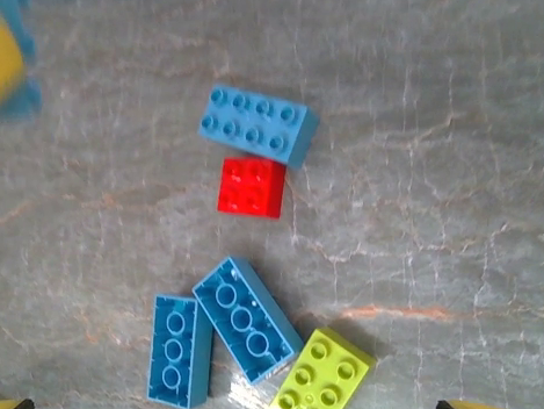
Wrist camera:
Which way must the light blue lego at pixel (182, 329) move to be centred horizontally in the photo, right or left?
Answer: Right
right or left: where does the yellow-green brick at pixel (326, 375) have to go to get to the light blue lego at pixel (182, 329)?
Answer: Left
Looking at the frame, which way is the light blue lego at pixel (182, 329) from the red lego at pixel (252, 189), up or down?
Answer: Down
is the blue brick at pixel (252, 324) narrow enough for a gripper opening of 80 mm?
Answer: Yep
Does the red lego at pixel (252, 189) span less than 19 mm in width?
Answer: Nope
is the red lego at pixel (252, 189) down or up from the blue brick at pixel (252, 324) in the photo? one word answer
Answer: Up
